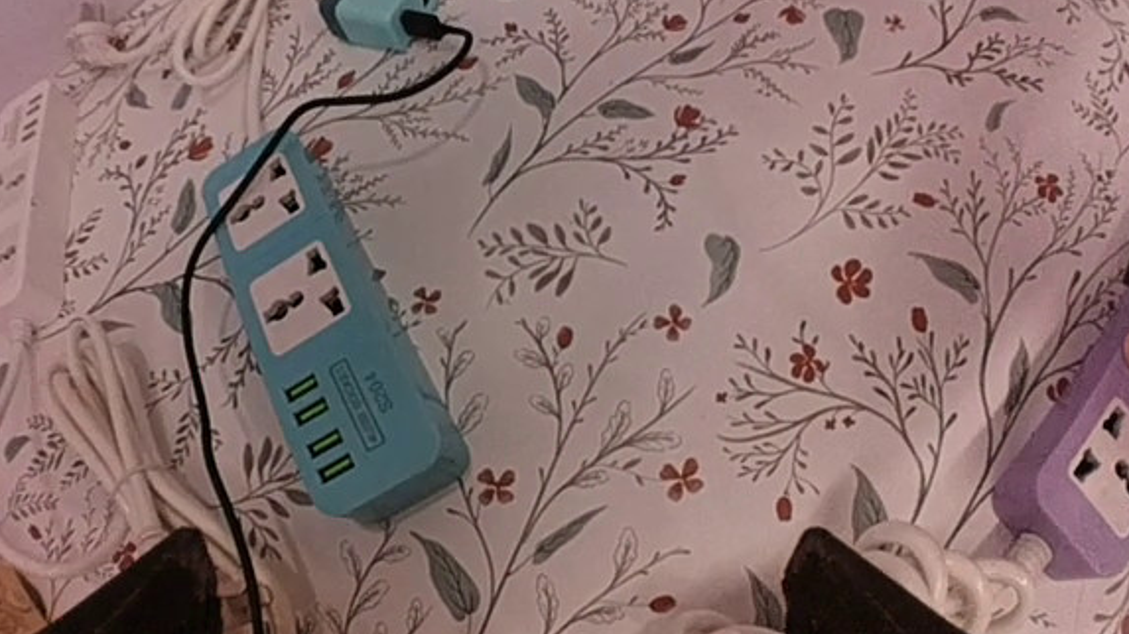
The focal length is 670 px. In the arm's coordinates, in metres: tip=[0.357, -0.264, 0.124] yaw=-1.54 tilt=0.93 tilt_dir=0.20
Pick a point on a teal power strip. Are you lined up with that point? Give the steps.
Teal power strip: at (328, 341)
Where the gripper would land if lowered straight down: (584, 565)
Gap right in the picture ≈ -0.082 m
Gap up in the picture ≈ 0.074 m
Picture right, in the arm's axes = (cos(yaw), sin(yaw)) = (cos(-1.54), sin(-1.54)) = (0.031, -1.000)
Picture up, in the arm's axes = (-sin(yaw), cos(yaw)) = (1.000, 0.031)
Move = gap right × picture right + gap up × picture up = -0.082 × (0.031, -1.000) + 0.074 × (1.000, 0.031) = (0.071, 0.084) m
New position = tip + move = (0.357, -0.264) + (0.071, 0.084) = (0.428, -0.180) m
Length of the move = √(0.071² + 0.084²) = 0.110 m
Lined up (within 0.02 m)? 0.110 ≥ 0.02, so no
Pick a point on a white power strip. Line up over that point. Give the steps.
White power strip: at (22, 191)
Where the gripper would land if lowered straight down: (584, 565)
Gap right in the picture ≈ -0.293 m
Gap up in the picture ≈ 0.165 m
Picture right, in the arm's axes = (cos(yaw), sin(yaw)) = (cos(-1.54), sin(-1.54)) = (0.031, -1.000)
Picture up, in the arm's axes = (-sin(yaw), cos(yaw)) = (1.000, 0.031)
Move = gap right × picture right + gap up × picture up = -0.293 × (0.031, -1.000) + 0.165 × (1.000, 0.031) = (0.156, 0.298) m
New position = tip + move = (0.357, -0.264) + (0.156, 0.298) = (0.513, 0.034) m
Length of the move = √(0.156² + 0.298²) = 0.336 m
Lined up to begin with (within 0.02 m)? 0.336 ≥ 0.02, so no
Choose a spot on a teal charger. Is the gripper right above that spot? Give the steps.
Teal charger: at (379, 2)
Where the gripper would land if lowered straight down: (584, 565)
Gap right in the picture ≈ -0.082 m
Gap up in the picture ≈ 0.240 m
Picture right, in the arm's axes = (cos(yaw), sin(yaw)) = (cos(-1.54), sin(-1.54)) = (0.031, -1.000)
Picture up, in the arm's axes = (-sin(yaw), cos(yaw)) = (1.000, 0.031)
Move = gap right × picture right + gap up × picture up = -0.082 × (0.031, -1.000) + 0.240 × (1.000, 0.031) = (0.237, 0.089) m
New position = tip + move = (0.357, -0.264) + (0.237, 0.089) = (0.594, -0.175) m
Length of the move = √(0.237² + 0.089²) = 0.253 m
Lined up (within 0.02 m)? 0.253 ≥ 0.02, so no
